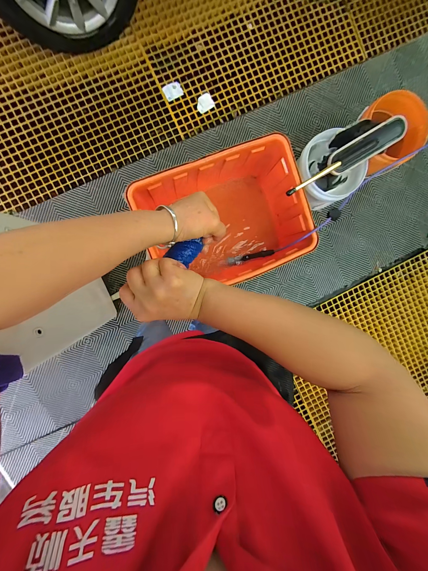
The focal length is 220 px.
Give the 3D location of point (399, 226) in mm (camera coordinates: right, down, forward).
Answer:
(1251, -399, 1490)

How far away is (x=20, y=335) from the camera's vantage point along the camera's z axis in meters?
0.580

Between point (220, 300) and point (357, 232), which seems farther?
point (357, 232)

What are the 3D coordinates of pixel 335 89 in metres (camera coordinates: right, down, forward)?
(0.725, -1.174, 1.319)

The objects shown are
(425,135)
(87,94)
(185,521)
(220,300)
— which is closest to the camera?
(185,521)

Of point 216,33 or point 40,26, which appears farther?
point 216,33

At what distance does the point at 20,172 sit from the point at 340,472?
1751 millimetres

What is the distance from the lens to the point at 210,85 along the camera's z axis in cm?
127.2

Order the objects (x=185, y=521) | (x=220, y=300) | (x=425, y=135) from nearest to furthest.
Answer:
(x=185, y=521) < (x=220, y=300) < (x=425, y=135)

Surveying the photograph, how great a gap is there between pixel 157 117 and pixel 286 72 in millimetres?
803

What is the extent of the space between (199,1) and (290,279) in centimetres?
167.5

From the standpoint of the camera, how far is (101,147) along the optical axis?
4.068 feet

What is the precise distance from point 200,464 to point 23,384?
1.507 metres

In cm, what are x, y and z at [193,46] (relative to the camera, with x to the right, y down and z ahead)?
(-11.4, -134.2, 123.8)

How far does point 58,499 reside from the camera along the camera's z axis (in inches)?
5.40

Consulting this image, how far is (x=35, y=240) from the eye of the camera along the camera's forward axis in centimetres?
18.3

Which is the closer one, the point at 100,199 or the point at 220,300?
the point at 220,300

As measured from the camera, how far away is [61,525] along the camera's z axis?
13.0 centimetres

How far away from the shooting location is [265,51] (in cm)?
127.4

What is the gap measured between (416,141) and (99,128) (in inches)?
63.95

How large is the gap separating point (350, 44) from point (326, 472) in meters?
2.048

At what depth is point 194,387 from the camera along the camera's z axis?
24.3cm

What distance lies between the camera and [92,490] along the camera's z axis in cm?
14.1
